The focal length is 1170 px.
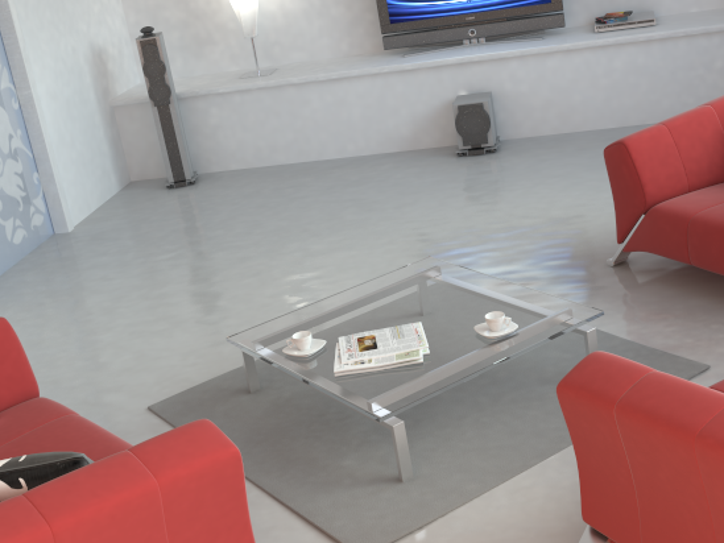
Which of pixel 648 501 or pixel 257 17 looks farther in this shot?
pixel 257 17

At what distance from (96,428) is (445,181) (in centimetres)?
402

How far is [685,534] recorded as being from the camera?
3.10m

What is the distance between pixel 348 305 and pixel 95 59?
4420 millimetres

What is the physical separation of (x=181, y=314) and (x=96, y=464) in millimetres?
3018

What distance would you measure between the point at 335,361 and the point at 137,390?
1.27 meters

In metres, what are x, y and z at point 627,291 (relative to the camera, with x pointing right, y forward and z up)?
(1.25, 5.47, -0.10)

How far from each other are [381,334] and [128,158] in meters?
4.92

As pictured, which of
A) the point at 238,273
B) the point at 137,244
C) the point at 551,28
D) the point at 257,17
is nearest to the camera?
the point at 238,273

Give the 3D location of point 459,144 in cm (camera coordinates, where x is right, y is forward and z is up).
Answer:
(69, 820, 90)

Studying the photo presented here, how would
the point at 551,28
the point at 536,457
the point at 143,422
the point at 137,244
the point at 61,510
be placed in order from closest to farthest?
the point at 61,510 < the point at 536,457 < the point at 143,422 < the point at 137,244 < the point at 551,28

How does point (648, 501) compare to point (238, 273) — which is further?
point (238, 273)

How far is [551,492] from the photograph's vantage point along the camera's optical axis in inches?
157

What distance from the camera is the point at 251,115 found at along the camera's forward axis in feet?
28.7

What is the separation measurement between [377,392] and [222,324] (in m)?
1.87

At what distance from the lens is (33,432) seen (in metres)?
4.20

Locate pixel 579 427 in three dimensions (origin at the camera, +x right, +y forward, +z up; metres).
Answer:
(0.63, 3.35, -0.45)

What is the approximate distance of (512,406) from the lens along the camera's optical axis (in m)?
4.58

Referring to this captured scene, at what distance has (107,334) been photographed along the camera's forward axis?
6.12 metres

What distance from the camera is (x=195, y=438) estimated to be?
3.32m

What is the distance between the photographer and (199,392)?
5.21 m

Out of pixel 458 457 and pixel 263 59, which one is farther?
pixel 263 59

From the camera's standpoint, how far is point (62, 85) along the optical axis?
8.19 metres
